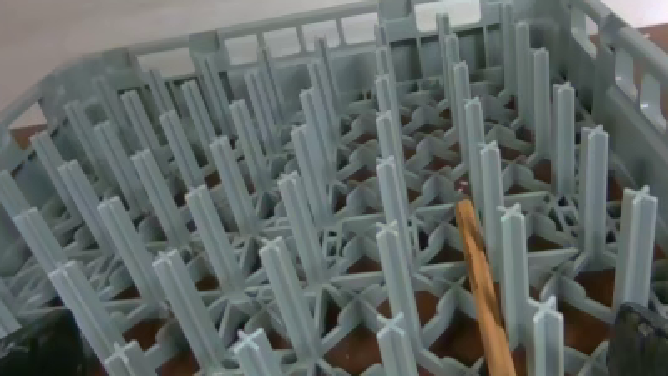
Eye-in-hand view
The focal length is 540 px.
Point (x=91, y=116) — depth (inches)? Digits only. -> 21.0
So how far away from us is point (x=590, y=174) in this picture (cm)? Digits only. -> 28.1
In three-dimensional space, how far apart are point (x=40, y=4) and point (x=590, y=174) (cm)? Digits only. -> 60.5
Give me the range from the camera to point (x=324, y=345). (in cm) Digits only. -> 29.6
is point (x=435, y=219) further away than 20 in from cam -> No
